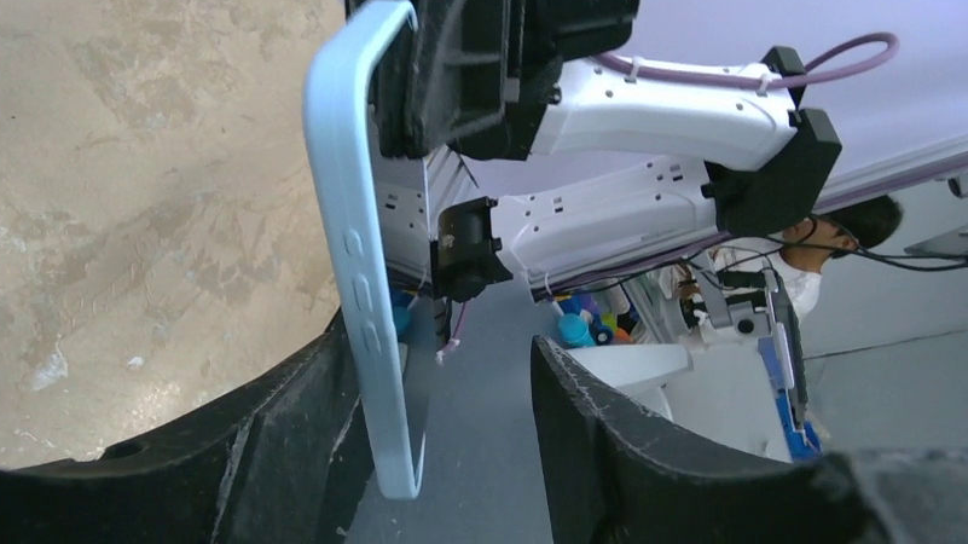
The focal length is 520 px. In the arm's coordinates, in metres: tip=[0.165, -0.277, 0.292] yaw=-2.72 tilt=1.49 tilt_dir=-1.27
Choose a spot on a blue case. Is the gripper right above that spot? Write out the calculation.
Blue case: at (336, 132)
Spot straight below the gripper: (42, 468)
Gap right in the image ≈ -0.065 m, ignoring height (the point only appears right of the landing spot because of the viewpoint)
Gap up in the image ≈ 0.012 m
Image right, in the arm's axes = (cos(yaw), sin(yaw)) = (cos(-2.72), sin(-2.72)) = (-0.912, -0.409)
Image up, in the arm's axes = (-sin(yaw), cos(yaw)) = (0.409, -0.912)
Move = gap right × image right + gap up × image up = -0.065 × (-0.912, -0.409) + 0.012 × (0.409, -0.912) = (0.064, 0.016) m
New position = tip + move = (0.165, -0.277) + (0.064, 0.016) = (0.229, -0.261) m
Distance to move = √(0.064² + 0.016²) = 0.066 m
Lined up (within 0.02 m)? 0.066 ≥ 0.02, so no
